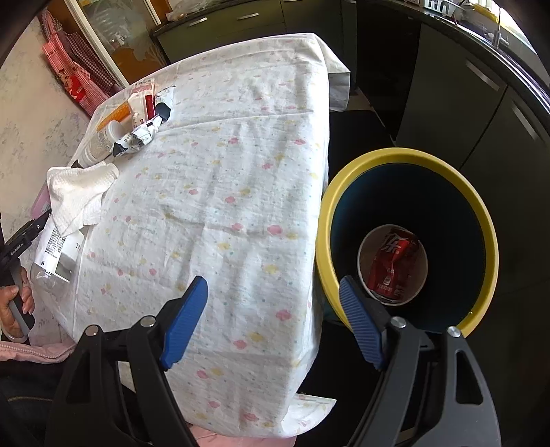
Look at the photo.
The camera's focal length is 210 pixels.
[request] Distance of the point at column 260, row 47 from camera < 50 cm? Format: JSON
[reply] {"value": true}
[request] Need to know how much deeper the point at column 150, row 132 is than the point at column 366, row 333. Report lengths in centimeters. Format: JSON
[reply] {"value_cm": 14.8}
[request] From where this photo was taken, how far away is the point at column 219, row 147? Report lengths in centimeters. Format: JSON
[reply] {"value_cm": 20.2}
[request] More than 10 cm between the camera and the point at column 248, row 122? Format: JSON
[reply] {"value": true}
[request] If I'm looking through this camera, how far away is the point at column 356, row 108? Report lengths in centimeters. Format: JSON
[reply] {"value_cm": 111.9}
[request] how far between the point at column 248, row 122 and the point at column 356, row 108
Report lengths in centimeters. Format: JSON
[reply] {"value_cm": 124.4}
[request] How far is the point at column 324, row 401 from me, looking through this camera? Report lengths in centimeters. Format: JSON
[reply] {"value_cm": 17.3}
